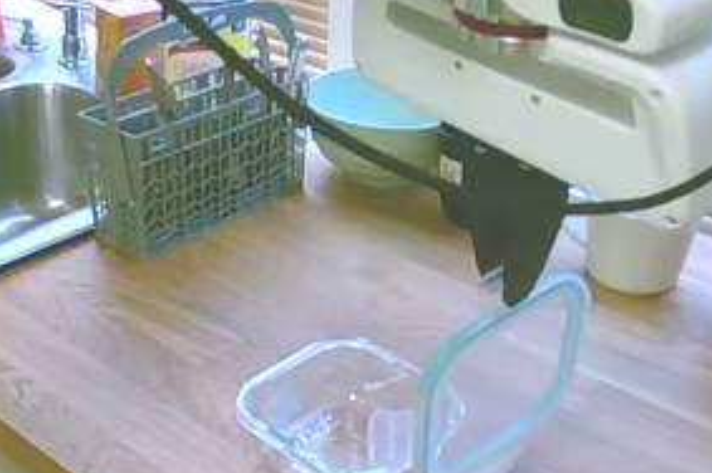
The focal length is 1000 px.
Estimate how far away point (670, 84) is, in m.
0.357
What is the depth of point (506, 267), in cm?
50.3
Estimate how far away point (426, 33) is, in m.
0.461
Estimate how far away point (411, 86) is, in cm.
48.7
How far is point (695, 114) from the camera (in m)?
0.360
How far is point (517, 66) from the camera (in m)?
0.424
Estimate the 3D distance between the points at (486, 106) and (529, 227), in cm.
6.5
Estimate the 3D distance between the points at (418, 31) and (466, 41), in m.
0.028
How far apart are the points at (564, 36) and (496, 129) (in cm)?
7.7
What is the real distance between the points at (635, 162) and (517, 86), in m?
0.063
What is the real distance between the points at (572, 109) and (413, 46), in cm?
9.3
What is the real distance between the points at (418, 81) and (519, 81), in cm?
6.5
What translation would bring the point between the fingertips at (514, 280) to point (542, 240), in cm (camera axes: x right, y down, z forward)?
0.7, -2.0, -3.0
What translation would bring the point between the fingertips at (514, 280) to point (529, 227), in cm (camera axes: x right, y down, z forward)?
-0.4, -2.6, -4.5
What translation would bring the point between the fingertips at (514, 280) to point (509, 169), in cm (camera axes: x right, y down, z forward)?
-1.5, -5.3, -5.3
